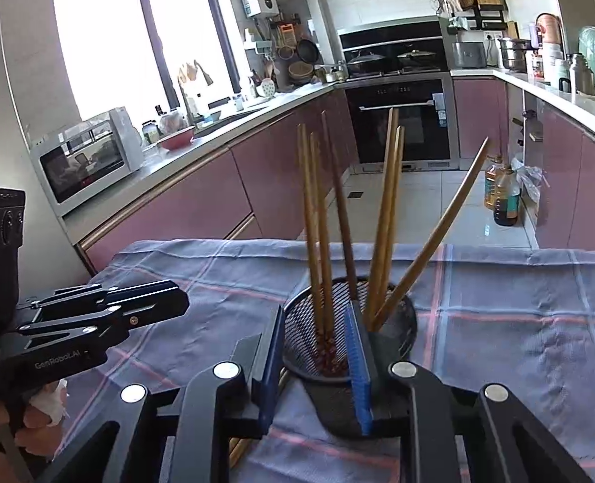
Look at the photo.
| distance the spot at (268, 111) to the spot at (476, 52) (centimetres) | 165 |
| depth of the spot at (160, 255) (centimetres) | 53 |
| further back: the spot at (160, 81) or the spot at (447, 354) | spot at (160, 81) |
| point-to-point distance the spot at (447, 354)–the spot at (160, 81) (centimetres) | 199 |
